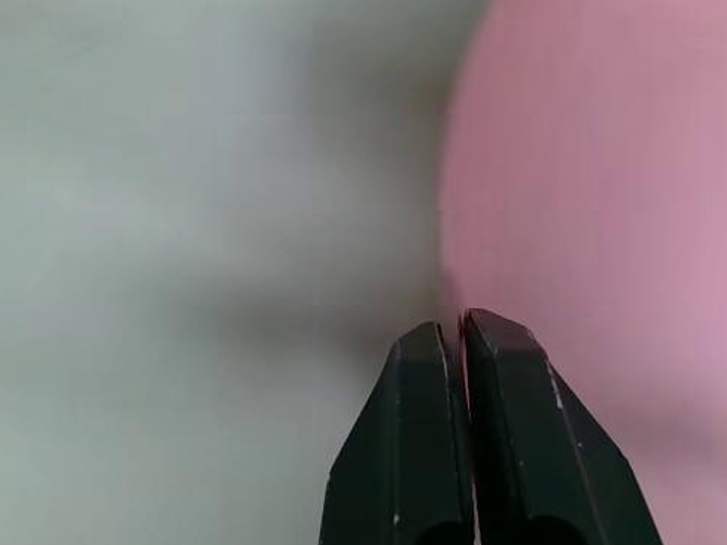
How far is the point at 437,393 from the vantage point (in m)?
0.070

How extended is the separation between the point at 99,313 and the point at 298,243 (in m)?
0.043

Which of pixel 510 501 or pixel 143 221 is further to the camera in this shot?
pixel 143 221

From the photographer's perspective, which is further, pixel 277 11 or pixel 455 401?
pixel 277 11

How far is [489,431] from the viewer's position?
69 mm

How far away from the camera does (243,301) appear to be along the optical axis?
0.124 meters

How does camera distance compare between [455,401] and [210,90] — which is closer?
[455,401]

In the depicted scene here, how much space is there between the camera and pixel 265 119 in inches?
5.23

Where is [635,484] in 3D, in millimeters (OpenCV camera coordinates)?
(29, 23, 61)

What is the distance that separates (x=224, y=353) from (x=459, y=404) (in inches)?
2.51

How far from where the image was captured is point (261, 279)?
0.125 m

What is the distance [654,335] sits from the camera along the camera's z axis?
10.8cm

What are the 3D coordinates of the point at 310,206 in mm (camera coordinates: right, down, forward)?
(-11, -14, 129)

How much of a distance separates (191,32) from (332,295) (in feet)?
0.225

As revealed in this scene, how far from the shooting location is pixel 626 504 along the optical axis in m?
0.059

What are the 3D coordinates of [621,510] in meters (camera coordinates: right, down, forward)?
(0.027, 0.025, 0.058)

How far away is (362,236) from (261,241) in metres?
0.022

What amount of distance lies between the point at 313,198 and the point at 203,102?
0.033 meters

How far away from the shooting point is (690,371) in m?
0.108

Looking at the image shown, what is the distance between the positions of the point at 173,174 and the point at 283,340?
4.3 cm

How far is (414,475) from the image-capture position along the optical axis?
0.200 ft
